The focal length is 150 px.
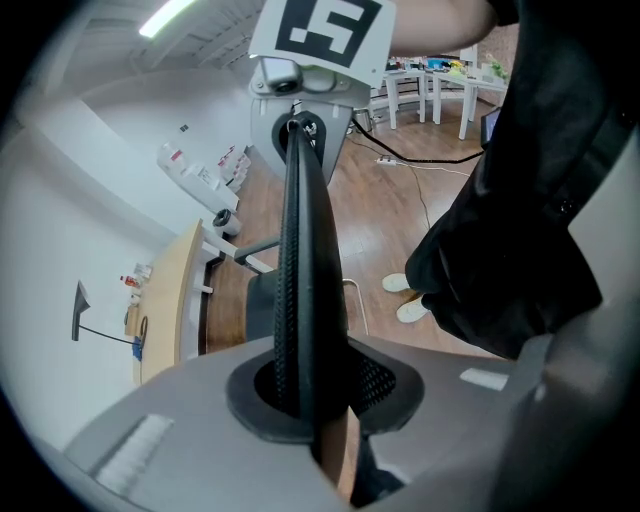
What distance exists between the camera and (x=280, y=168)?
0.137 meters

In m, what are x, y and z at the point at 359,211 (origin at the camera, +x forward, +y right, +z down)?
(1.243, 0.346, -0.367)

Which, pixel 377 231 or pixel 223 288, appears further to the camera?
pixel 223 288

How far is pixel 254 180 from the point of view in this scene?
7.505 ft

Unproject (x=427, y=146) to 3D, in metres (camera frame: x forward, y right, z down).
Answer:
(1.287, 1.249, -1.245)

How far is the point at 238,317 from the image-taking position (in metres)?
1.267

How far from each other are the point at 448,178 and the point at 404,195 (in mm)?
519

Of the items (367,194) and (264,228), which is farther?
(264,228)

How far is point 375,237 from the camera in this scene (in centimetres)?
109.7

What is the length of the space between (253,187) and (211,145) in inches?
57.35

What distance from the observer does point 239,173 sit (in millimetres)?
2424

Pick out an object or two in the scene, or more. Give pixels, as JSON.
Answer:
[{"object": "backrest", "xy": [303, 231]}]

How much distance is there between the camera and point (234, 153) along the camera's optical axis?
240.1 centimetres

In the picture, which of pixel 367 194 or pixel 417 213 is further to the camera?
pixel 367 194

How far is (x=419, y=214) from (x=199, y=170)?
2472mm

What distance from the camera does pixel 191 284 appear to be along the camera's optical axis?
1.839 feet

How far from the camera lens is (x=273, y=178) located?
6.797 feet

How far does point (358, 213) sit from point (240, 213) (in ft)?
5.442
